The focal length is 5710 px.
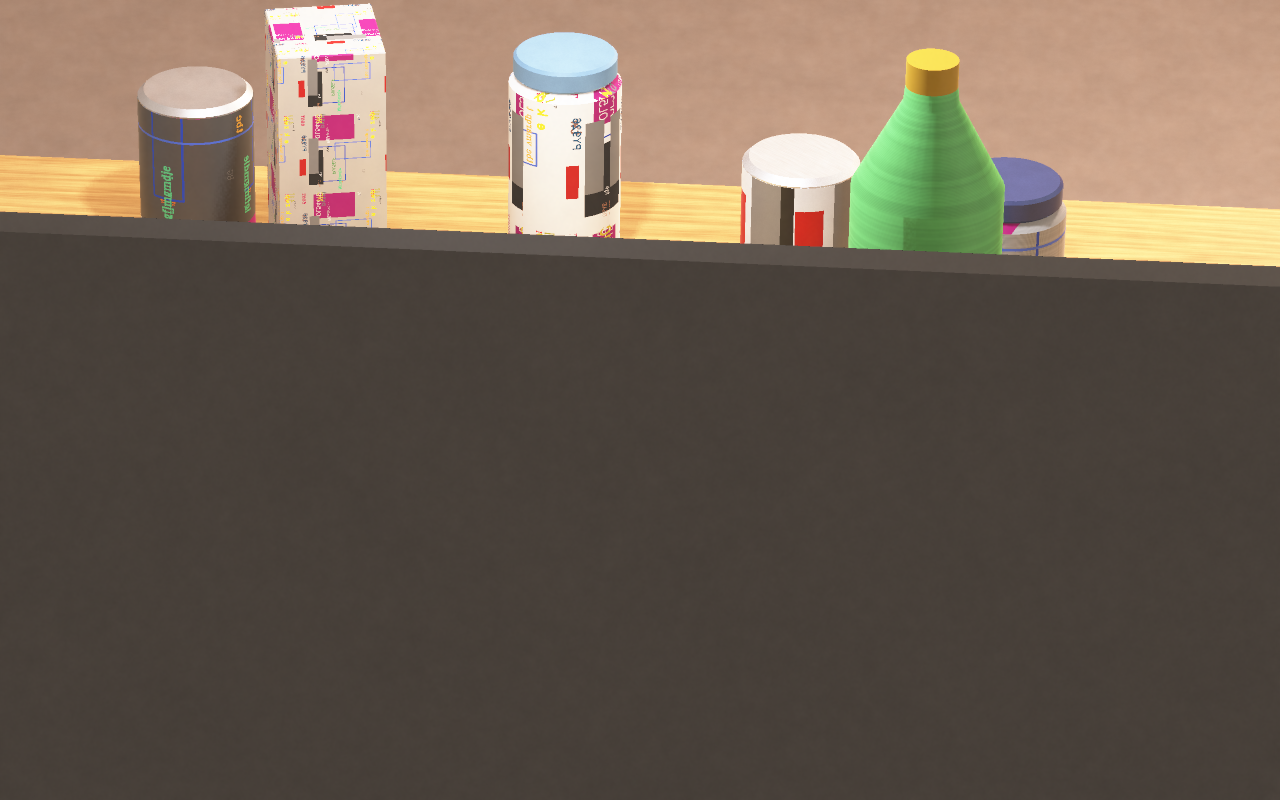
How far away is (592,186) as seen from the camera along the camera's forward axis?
142.95 inches

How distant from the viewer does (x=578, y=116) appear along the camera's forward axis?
11.823 ft

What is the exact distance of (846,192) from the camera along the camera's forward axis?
11.661ft

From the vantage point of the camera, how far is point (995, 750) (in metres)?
2.61

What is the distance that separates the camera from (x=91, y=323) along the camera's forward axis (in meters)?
2.54

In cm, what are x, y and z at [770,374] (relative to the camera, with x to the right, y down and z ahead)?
(5.8, -1.1, 253.2)

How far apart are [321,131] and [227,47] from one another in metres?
2.22

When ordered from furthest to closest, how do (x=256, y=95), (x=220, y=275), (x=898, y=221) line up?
(x=256, y=95), (x=898, y=221), (x=220, y=275)

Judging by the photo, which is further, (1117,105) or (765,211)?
(1117,105)

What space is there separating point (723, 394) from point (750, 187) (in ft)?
3.38

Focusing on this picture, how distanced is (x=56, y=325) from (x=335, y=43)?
3.277ft

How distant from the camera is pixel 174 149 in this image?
11.904ft

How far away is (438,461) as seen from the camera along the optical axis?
256.4 centimetres

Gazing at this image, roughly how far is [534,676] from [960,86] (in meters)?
3.12

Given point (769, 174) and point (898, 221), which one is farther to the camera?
point (769, 174)

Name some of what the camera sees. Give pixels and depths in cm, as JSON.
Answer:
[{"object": "can", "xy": [196, 145], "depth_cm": 362.5}]

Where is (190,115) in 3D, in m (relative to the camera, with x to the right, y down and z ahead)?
(-0.285, -0.180, 3.617)

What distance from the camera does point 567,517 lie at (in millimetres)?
2573
